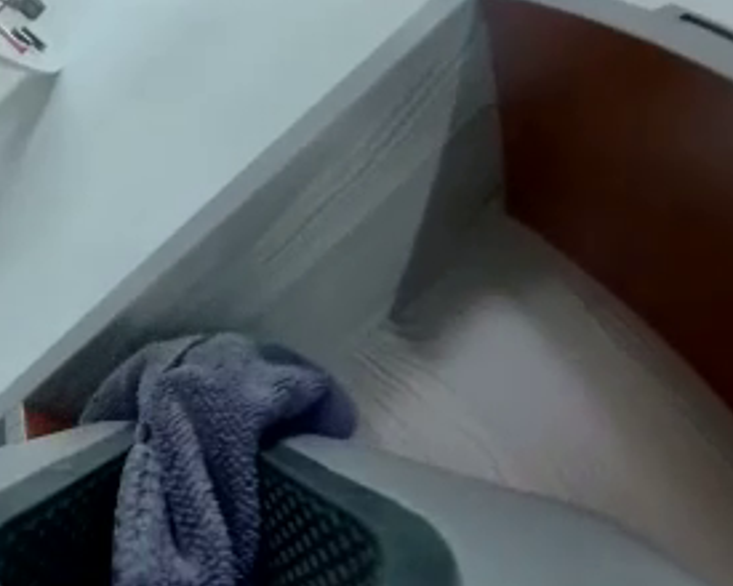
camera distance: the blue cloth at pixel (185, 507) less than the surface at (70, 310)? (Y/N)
Y.

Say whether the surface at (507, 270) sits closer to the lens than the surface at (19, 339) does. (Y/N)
Y.

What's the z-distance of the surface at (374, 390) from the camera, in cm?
21.8

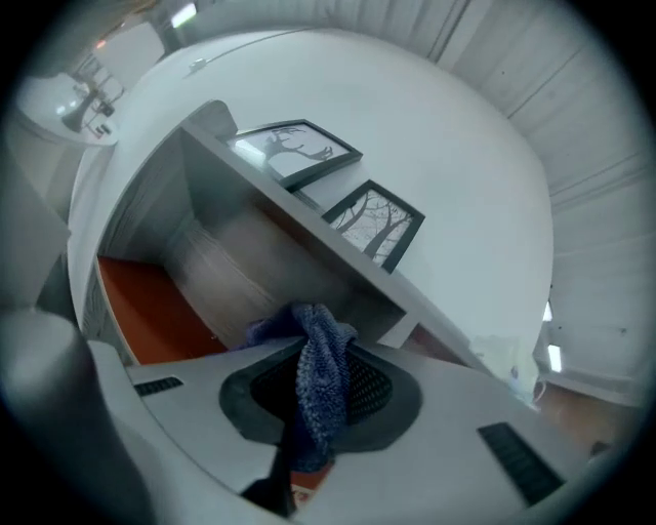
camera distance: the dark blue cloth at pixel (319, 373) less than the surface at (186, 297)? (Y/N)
Y.

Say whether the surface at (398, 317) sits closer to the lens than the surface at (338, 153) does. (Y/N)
Y.

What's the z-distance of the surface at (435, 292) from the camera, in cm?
22.8

